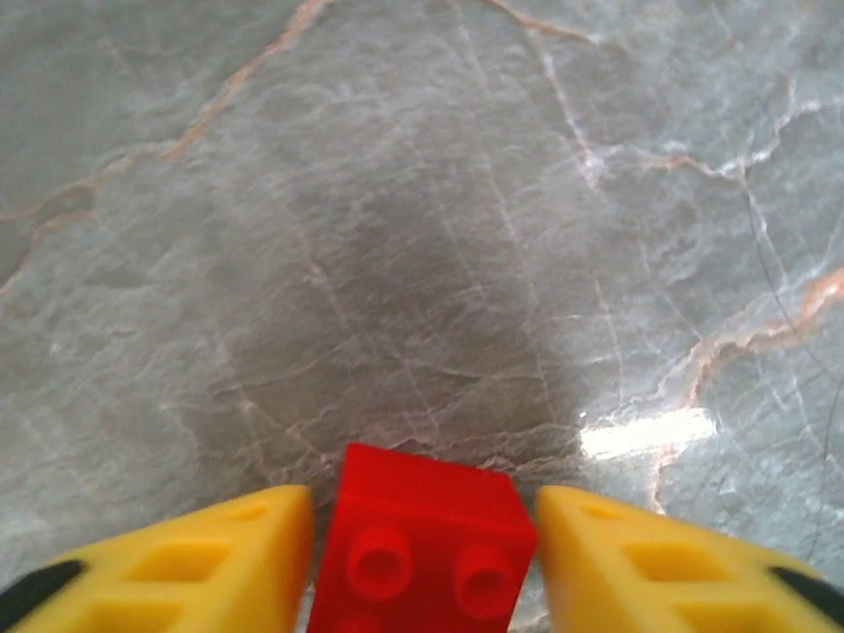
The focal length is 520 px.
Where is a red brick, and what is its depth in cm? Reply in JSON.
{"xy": [422, 541], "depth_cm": 7.7}
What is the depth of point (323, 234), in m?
0.09
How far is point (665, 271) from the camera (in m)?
0.09
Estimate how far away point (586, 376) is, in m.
0.10
